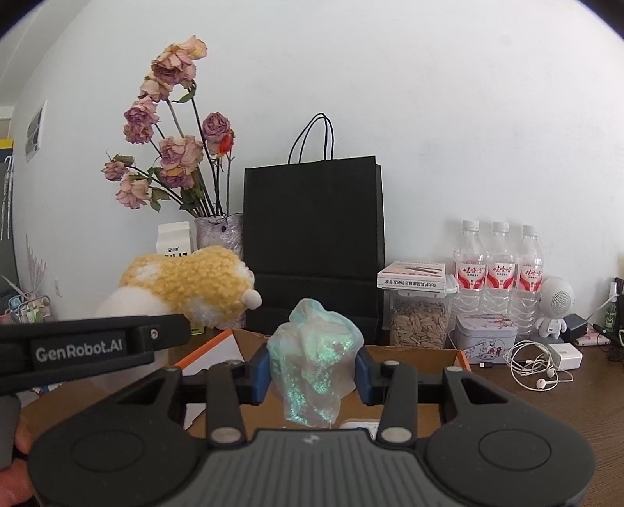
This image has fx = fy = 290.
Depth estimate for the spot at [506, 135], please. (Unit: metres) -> Around 0.423 metres.
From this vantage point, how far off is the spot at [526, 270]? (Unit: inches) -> Around 16.8 inches.
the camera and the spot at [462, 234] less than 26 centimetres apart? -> No.
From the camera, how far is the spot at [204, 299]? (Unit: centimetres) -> Around 17.5 centimetres.
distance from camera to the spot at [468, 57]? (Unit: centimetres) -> Around 40.1 centimetres.
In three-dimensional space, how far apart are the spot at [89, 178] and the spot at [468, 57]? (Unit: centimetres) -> Around 127.5 centimetres.
